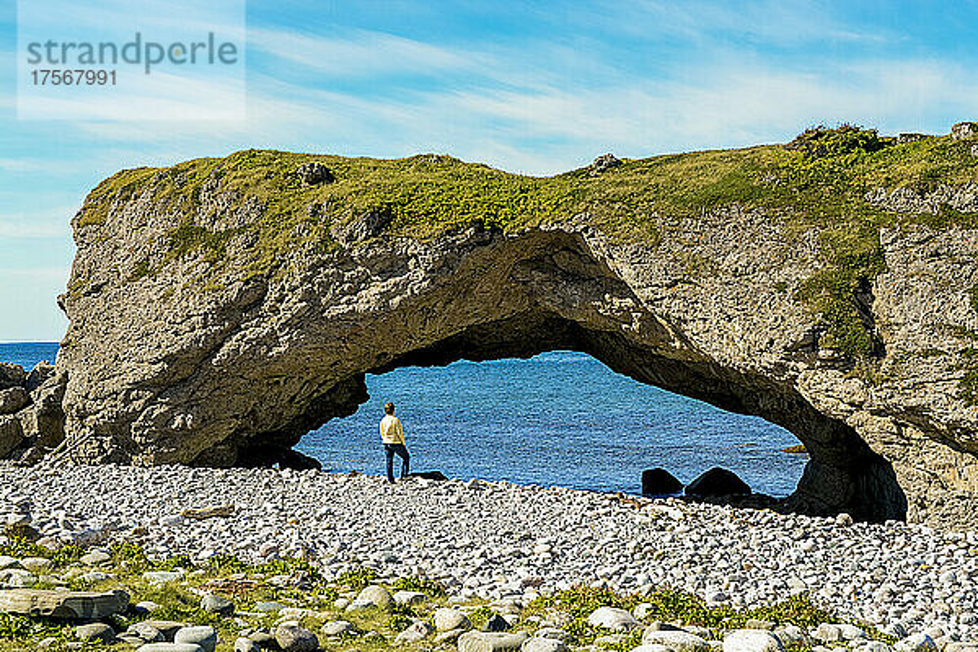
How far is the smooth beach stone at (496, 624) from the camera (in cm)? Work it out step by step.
Opposite edges: (482, 627), (511, 627)
Actual size ≈ 38.3 cm
Size in pixels = 511 − 482 = 29 px
Focal length ≈ 930 px
Depth = focal length × actual size ÷ size in pixels = 930 × 38.3 ÷ 29 = 1228.2 cm
